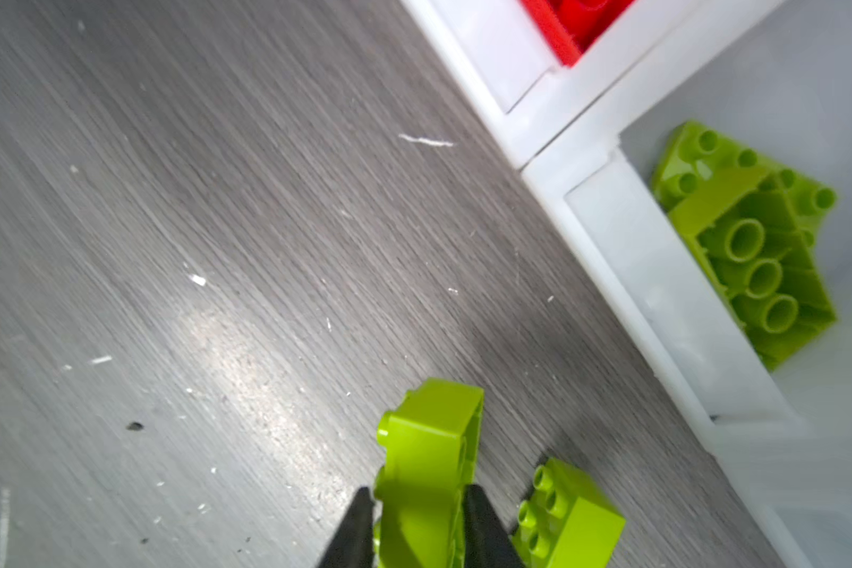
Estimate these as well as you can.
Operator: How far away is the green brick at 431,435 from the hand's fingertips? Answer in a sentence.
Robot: The distance from the fingertips to the green brick at 431,435 is 2.0 centimeters.
